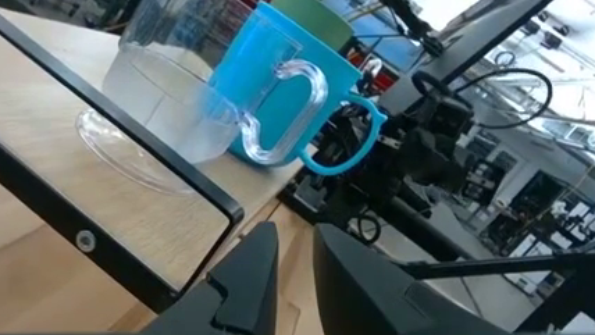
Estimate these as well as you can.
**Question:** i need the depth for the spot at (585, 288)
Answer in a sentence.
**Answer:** The spot at (585, 288) lies at roughly 73.6 cm from the camera.

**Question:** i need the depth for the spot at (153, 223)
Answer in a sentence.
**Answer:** The spot at (153, 223) lies at roughly 16.0 cm from the camera.

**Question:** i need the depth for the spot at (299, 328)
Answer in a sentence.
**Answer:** The spot at (299, 328) lies at roughly 44.3 cm from the camera.

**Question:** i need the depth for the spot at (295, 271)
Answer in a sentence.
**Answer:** The spot at (295, 271) lies at roughly 56.4 cm from the camera.

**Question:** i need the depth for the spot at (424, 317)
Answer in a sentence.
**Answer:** The spot at (424, 317) lies at roughly 6.4 cm from the camera.

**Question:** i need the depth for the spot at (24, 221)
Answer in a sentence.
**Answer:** The spot at (24, 221) lies at roughly 31.2 cm from the camera.

